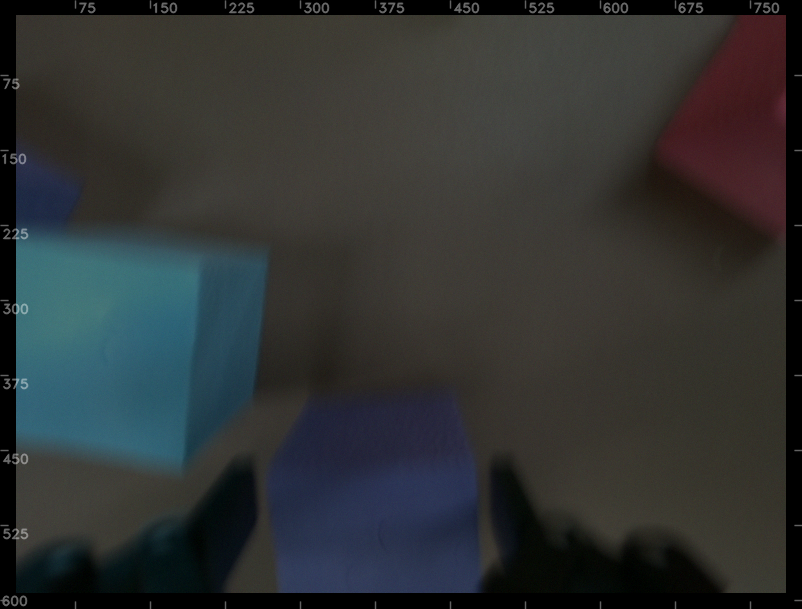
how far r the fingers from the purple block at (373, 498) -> 1.6 inches, roughly.
